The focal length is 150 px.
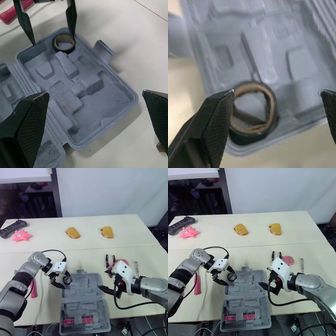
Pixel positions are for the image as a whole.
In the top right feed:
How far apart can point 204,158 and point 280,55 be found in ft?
0.34

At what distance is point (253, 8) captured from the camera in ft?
0.45

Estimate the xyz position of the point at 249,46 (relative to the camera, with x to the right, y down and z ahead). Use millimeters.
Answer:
(-2, -33, 128)

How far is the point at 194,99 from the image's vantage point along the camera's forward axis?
13.1cm

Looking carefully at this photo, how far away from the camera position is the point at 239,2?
0.441 ft

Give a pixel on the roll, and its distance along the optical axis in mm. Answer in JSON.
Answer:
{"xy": [253, 111], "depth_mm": 114}

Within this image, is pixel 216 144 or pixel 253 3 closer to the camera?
pixel 216 144

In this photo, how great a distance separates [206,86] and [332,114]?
8.7 centimetres

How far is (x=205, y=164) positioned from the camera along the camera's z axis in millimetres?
64

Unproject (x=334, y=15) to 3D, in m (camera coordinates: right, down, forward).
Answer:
(0.081, -0.067, 0.135)

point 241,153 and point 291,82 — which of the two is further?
point 291,82

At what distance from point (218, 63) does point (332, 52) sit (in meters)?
0.10

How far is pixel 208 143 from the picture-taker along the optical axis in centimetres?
6.3

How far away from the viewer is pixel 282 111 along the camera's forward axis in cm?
11.9

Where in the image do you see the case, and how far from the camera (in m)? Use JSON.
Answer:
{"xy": [301, 61], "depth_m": 0.135}

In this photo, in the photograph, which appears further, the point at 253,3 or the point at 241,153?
the point at 253,3

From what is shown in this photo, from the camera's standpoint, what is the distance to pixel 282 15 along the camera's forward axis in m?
0.15

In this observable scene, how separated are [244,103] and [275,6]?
0.351 ft

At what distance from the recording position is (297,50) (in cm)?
13.8
